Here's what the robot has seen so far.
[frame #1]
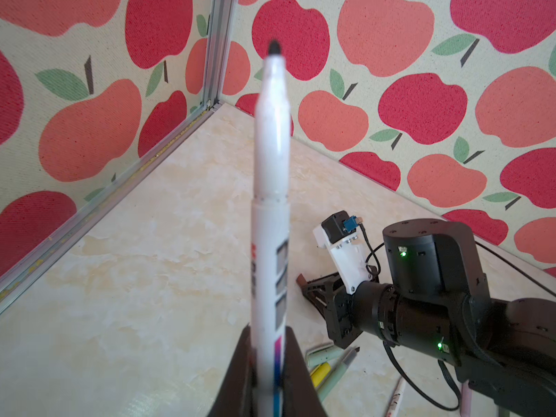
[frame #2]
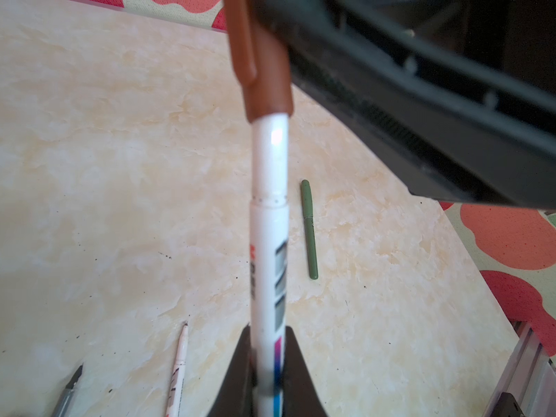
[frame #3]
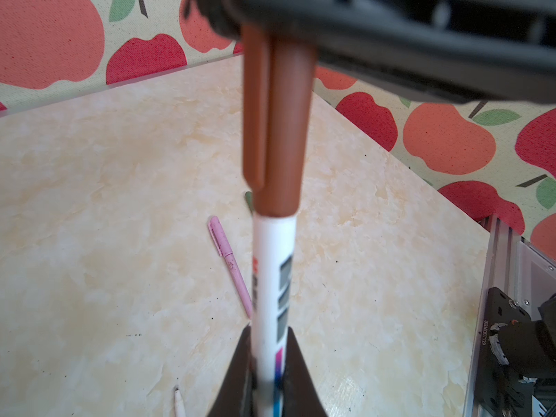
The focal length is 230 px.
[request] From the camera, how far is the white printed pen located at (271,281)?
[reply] Approx. 56 mm
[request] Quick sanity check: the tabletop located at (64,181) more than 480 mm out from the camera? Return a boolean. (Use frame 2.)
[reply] False
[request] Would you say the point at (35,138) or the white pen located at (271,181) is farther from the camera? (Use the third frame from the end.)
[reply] The point at (35,138)
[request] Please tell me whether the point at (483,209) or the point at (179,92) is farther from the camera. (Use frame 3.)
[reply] The point at (483,209)
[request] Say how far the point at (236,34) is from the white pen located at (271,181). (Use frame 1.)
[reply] Approx. 643 mm
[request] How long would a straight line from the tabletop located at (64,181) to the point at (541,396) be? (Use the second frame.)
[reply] Approx. 797 mm
